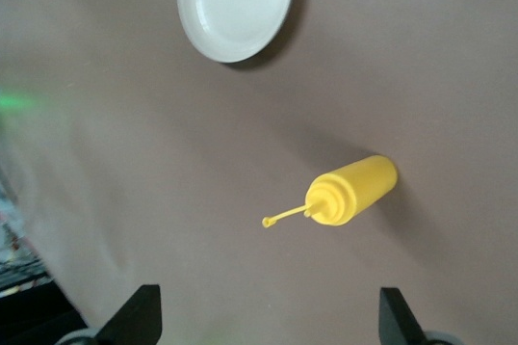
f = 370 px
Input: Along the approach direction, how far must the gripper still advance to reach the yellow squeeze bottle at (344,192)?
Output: ~15.3 centimeters
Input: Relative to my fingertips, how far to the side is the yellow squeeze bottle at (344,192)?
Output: 5.1 centimeters right
